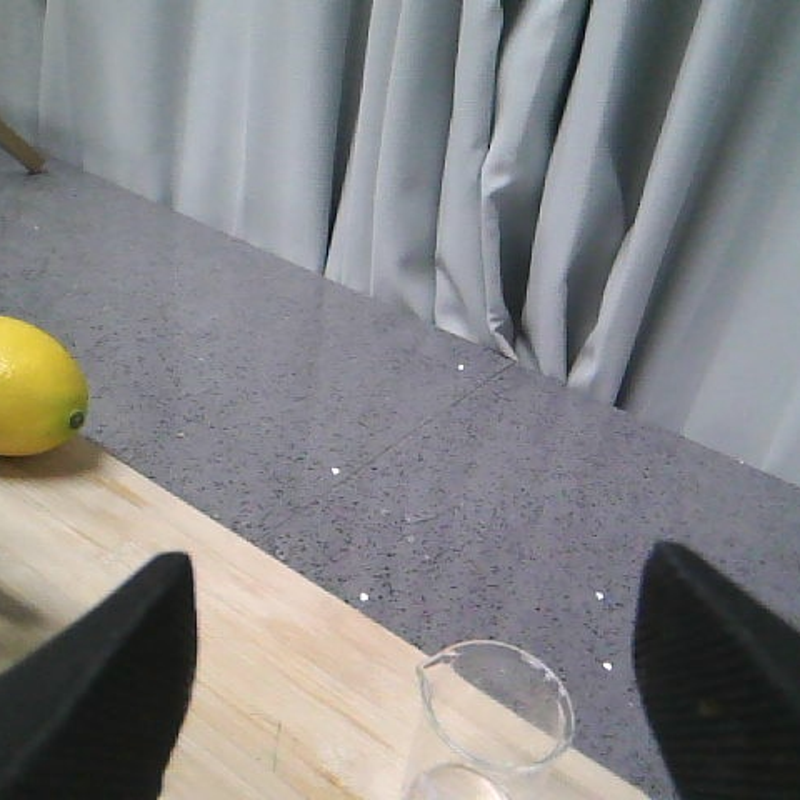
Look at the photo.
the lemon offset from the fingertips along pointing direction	0.253 meters.
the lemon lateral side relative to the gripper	Left.
